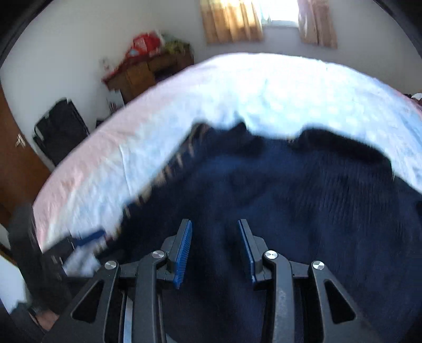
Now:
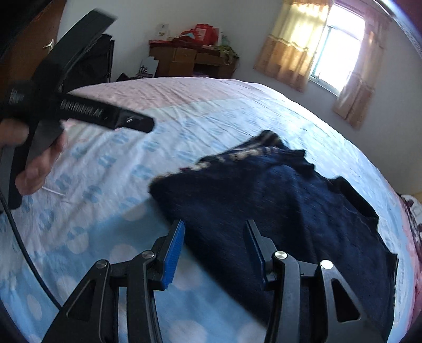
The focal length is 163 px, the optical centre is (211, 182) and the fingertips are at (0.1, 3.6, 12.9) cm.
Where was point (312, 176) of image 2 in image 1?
[264, 150]
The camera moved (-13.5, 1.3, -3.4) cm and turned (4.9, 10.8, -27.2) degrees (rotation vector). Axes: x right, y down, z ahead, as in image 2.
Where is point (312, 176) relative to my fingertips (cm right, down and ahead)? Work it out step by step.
Same point in image 1: (264, 150)
Lens distortion: too large to triangulate
Depth by eye ≈ 23.9 cm
Right of the camera ≈ 17.2 cm
Down from the camera ≈ -1.0 cm
Offset = (right, down, depth) − fingertips = (17.2, -1.0, 23.9) − (0.1, 3.6, 12.9) = (17.1, -4.6, 11.0) cm
Would closing now pinch that exact spot? no
